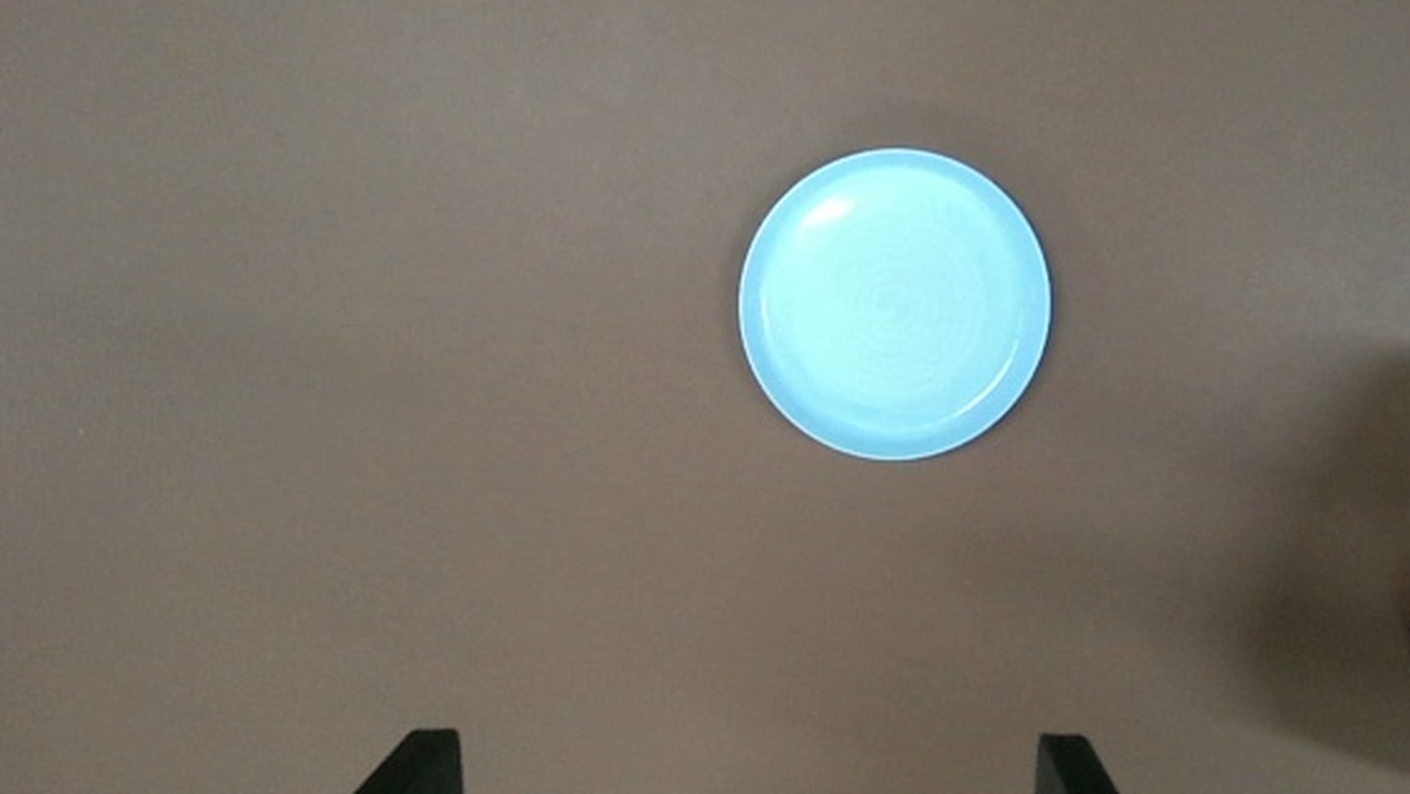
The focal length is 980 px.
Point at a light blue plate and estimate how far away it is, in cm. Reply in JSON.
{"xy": [893, 302], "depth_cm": 59.5}
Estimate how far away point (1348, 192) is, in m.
0.564
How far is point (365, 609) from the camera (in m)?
0.677
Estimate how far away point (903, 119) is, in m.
0.584
